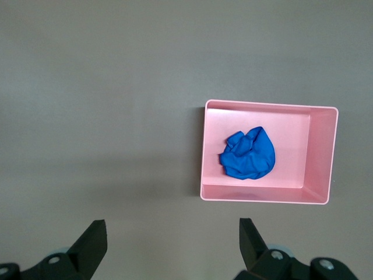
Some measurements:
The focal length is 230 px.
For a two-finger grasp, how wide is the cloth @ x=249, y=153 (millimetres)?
155 millimetres.
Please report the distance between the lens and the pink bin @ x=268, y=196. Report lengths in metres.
0.589 metres.
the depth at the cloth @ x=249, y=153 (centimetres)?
60.9 centimetres.
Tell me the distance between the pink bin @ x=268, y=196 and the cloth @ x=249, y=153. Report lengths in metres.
0.121 metres.
